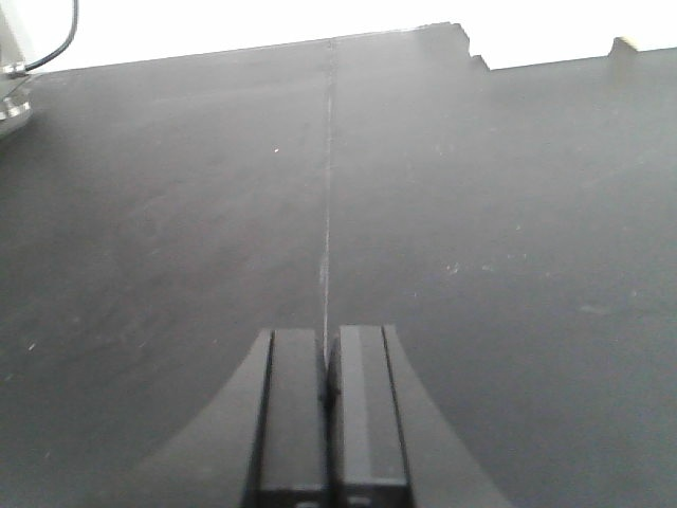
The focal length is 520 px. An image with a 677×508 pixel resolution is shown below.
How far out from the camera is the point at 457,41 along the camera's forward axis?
66.8 centimetres

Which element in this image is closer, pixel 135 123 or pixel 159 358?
pixel 159 358

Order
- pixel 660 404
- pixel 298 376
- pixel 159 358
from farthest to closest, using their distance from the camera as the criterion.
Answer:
pixel 159 358, pixel 660 404, pixel 298 376

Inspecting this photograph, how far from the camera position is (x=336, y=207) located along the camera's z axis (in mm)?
402

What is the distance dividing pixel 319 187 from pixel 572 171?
0.638 feet

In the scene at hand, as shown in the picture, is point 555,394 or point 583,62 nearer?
point 555,394

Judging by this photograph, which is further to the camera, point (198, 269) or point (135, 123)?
point (135, 123)

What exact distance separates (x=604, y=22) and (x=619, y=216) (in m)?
0.292

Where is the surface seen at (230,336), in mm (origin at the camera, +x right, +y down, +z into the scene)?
(-58, 62, 307)

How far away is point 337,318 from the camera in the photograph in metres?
0.307

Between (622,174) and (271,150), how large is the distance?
29.4cm

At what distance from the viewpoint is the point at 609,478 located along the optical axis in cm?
21.5

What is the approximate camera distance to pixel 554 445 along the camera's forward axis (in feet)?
0.754

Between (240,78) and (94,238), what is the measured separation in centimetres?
33.6

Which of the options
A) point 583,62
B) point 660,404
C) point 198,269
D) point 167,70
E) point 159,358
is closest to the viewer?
point 660,404

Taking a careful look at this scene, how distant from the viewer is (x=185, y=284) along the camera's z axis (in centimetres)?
35.1

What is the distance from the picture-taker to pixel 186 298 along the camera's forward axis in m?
0.339

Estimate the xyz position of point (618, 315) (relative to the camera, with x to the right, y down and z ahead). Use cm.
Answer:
(15.6, 4.5, 28.3)

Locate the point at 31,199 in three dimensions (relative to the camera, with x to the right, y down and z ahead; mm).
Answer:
(-270, -29, 474)

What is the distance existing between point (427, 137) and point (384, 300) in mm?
213

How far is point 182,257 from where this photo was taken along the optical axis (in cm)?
37.5

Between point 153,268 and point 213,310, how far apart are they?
0.071m

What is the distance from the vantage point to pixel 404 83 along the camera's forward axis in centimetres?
58.7
